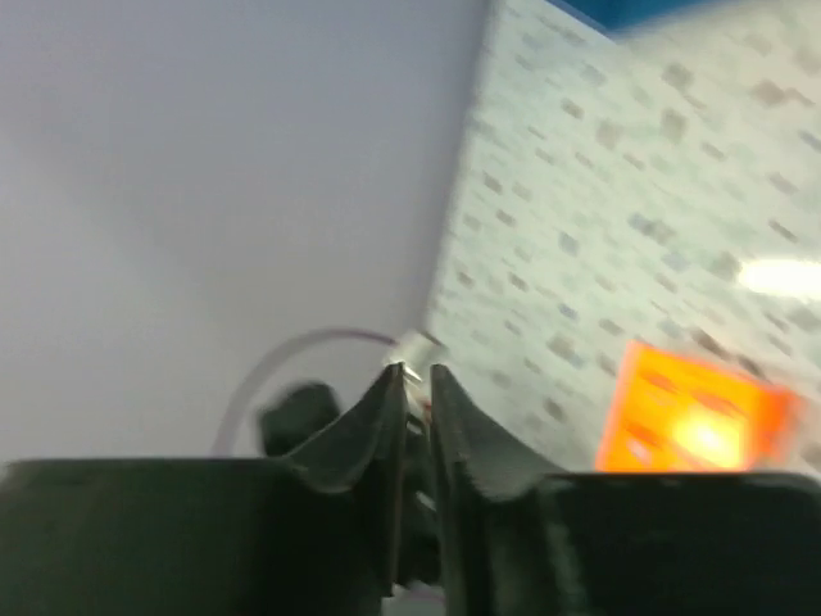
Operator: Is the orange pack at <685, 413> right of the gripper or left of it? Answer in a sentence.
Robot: Relative to the end effector, the orange pack at <685, 413> falls on the right.
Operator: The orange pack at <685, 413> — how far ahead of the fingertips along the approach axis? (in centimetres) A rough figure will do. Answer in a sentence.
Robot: The axial distance from the jaws to the orange pack at <685, 413> is 9 cm.
